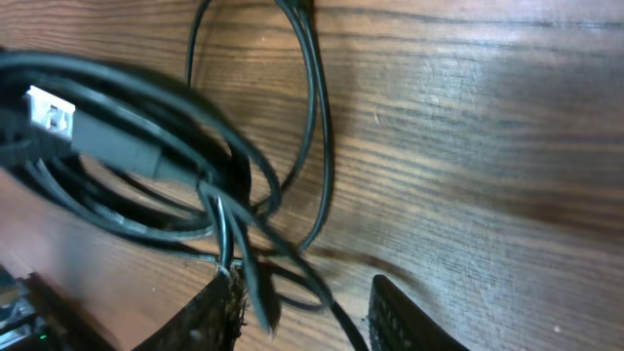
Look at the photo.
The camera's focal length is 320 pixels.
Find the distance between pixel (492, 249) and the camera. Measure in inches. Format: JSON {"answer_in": 4.5}
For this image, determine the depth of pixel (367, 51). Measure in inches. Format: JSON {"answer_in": 4.9}
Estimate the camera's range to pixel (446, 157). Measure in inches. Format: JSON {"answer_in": 4.6}
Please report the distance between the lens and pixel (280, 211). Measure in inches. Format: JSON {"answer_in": 6.6}
